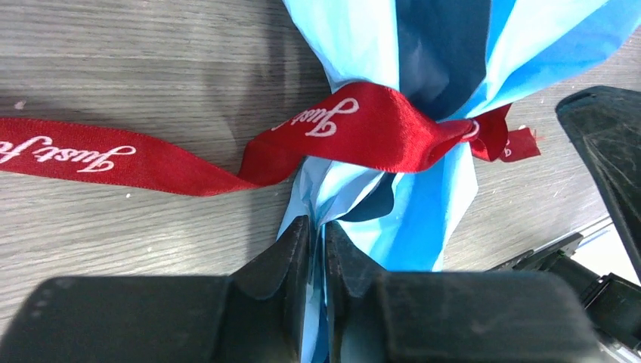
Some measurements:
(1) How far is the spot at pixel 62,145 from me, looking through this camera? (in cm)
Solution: 10.9 centimeters
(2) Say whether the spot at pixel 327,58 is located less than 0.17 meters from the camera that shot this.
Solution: yes
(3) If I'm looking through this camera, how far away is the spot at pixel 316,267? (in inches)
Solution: 5.1 inches
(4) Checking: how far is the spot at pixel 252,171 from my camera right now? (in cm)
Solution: 14.8 centimeters
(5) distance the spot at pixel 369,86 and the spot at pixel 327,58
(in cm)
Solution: 1.5 centimeters
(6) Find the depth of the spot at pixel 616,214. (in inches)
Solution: 4.7 inches
